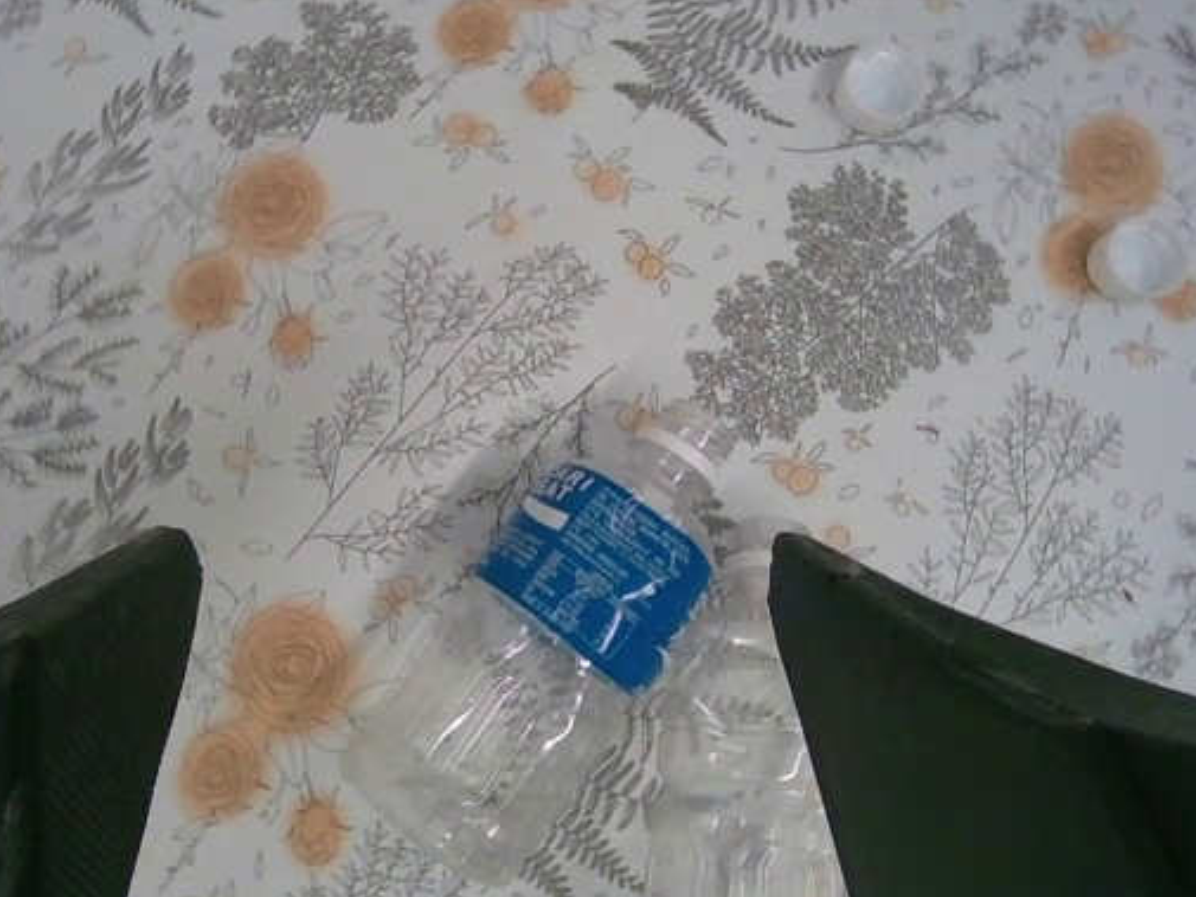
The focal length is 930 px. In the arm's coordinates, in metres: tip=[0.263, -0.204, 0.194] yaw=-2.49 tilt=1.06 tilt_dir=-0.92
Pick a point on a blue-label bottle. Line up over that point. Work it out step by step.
Blue-label bottle: at (590, 585)
Spot straight below the gripper: (485, 581)
Gap right in the image ≈ 0.031 m
Gap up in the image ≈ -0.002 m
Image right, in the arm's axes = (cos(yaw), sin(yaw)) = (cos(-2.49), sin(-2.49)) = (-0.795, -0.606)
Image up, in the arm's axes = (-sin(yaw), cos(yaw)) = (0.606, -0.795)
Move = gap right × image right + gap up × image up = 0.031 × (-0.795, -0.606) + (-0.002) × (0.606, -0.795) = (-0.026, -0.017) m
New position = tip + move = (0.263, -0.204) + (-0.026, -0.017) = (0.237, -0.221) m
Distance to move = √((-0.026)² + (-0.017)²) = 0.031 m
Lined up to begin with (within 0.02 m)? 0.031 ≥ 0.02, so no
